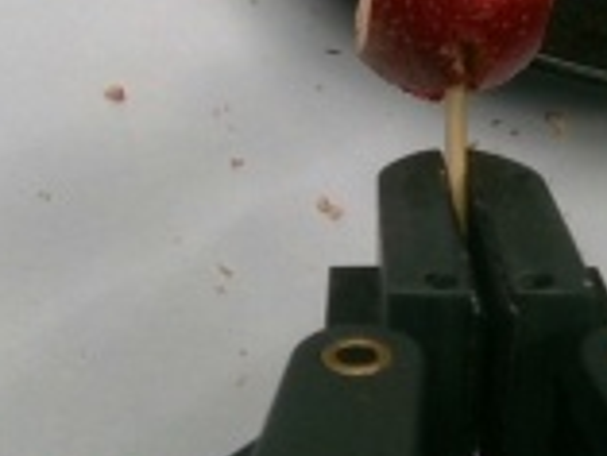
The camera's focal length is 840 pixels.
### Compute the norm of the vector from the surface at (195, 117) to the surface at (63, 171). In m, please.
0.029m

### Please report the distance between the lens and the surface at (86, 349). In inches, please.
5.9in

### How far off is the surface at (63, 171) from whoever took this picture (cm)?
17.2cm

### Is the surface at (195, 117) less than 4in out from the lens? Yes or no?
no

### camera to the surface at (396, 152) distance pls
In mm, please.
179mm

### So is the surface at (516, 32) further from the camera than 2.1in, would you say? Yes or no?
yes

